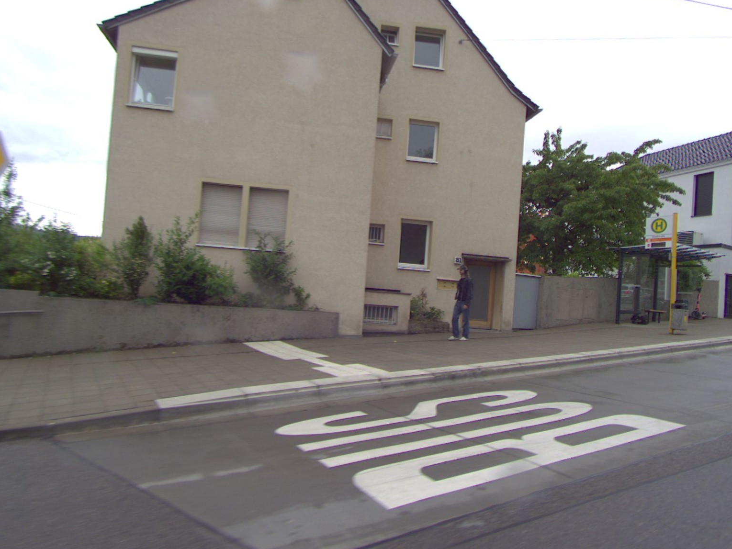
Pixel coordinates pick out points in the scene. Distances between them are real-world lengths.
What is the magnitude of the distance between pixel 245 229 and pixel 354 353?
476 centimetres

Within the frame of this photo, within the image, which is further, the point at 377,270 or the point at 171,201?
the point at 377,270

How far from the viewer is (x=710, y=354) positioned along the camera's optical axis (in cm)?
1039

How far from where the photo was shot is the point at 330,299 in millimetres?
11760

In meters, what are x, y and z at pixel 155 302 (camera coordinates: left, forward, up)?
(4.30, 9.39, -0.55)

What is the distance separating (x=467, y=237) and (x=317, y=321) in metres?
5.96

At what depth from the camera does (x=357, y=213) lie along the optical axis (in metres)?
11.9

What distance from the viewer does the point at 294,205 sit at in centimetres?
1168

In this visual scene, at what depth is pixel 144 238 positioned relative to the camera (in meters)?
9.62

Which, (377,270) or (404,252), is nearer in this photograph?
(377,270)

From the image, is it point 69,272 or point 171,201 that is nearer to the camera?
point 69,272

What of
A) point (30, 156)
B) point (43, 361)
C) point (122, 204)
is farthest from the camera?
point (122, 204)

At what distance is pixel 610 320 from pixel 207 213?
13879mm

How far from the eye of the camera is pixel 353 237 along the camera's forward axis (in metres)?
11.9

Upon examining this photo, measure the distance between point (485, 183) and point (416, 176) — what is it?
87.2 inches

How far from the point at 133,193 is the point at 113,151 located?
3.52 feet

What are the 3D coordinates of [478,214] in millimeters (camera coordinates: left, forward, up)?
(-3477, 14962, 1809)

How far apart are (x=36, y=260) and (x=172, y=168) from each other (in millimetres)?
3838

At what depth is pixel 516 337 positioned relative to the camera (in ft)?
39.3

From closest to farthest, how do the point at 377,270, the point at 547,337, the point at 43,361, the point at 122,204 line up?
the point at 43,361
the point at 122,204
the point at 547,337
the point at 377,270

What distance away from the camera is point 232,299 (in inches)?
444

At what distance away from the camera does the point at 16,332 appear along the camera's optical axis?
8.08 metres

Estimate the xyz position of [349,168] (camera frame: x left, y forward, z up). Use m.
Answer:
(0.43, 11.94, 2.58)
